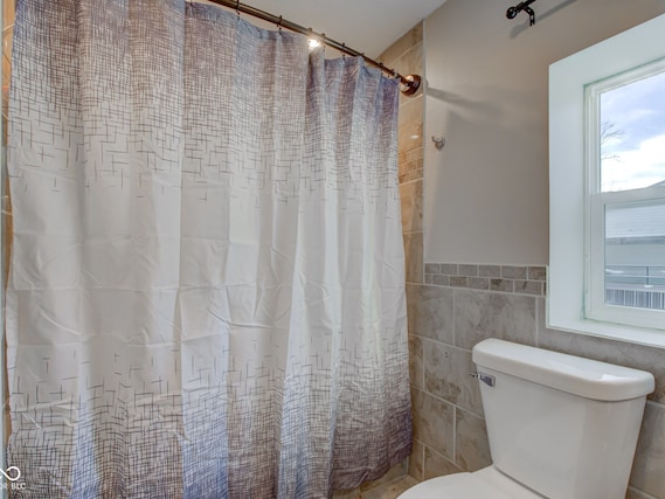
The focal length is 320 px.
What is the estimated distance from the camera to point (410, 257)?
1516 millimetres

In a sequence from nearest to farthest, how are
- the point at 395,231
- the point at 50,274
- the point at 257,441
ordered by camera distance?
the point at 50,274
the point at 257,441
the point at 395,231

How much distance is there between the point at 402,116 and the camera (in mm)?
1590

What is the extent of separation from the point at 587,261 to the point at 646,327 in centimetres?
25

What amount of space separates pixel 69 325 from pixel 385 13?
1.65m

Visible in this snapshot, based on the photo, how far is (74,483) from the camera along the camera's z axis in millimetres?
905

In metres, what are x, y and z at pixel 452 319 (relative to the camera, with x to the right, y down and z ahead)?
(0.50, 0.29, 1.29)

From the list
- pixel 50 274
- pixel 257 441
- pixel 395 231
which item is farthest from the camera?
pixel 395 231

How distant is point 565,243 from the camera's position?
1035 mm

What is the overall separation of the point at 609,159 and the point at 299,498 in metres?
1.61

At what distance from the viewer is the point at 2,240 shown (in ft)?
2.84

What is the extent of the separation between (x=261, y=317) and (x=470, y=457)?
96 cm

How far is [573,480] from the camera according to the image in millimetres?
797

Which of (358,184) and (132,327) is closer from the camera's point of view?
(132,327)

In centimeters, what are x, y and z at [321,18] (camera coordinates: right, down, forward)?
(-4, -103, 144)

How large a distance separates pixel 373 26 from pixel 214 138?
39.0 inches

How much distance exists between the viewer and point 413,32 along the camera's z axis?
152cm

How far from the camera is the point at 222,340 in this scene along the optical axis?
3.52 ft

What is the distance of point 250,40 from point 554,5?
1.01 metres

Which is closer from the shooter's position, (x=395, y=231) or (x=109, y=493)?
(x=109, y=493)

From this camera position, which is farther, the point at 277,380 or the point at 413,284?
the point at 413,284

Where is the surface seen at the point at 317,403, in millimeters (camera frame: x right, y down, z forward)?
(-54, 583, 1217)

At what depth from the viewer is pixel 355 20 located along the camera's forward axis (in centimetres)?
145
